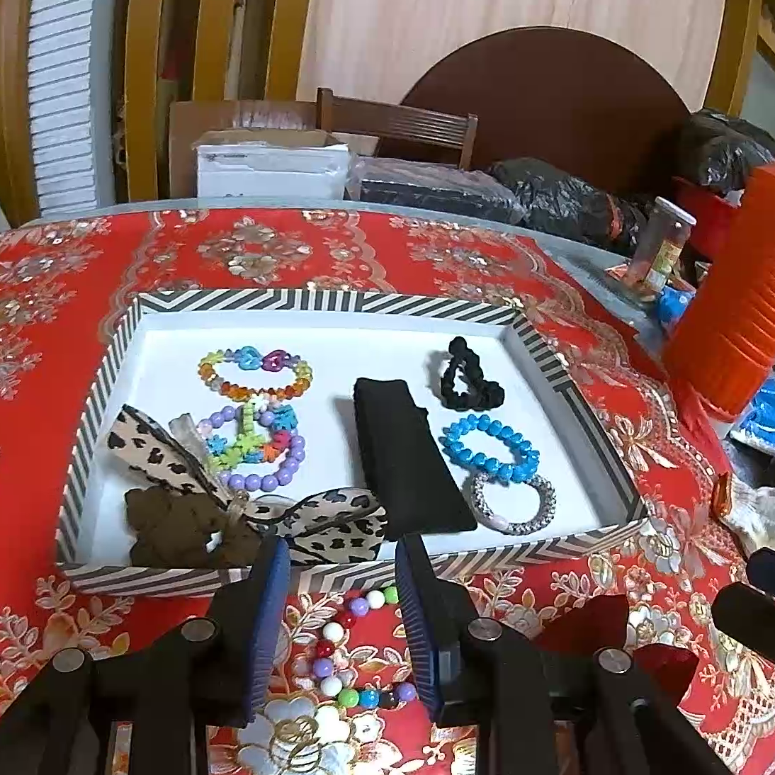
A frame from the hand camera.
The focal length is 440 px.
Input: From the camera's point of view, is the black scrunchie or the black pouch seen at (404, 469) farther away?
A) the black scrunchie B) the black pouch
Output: A) the black scrunchie
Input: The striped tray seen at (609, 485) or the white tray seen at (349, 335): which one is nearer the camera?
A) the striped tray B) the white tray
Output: A) the striped tray
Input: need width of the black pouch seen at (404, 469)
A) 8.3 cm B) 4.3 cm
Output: B) 4.3 cm
